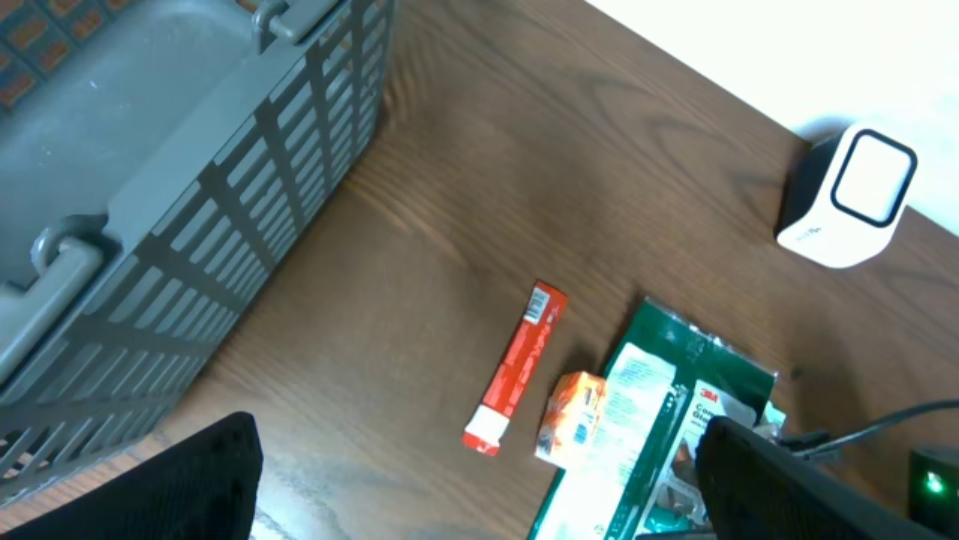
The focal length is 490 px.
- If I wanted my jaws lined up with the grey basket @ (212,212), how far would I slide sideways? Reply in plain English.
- Looks like 0.125 m left.
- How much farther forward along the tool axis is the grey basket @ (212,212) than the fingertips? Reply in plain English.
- Approx. 0.142 m.
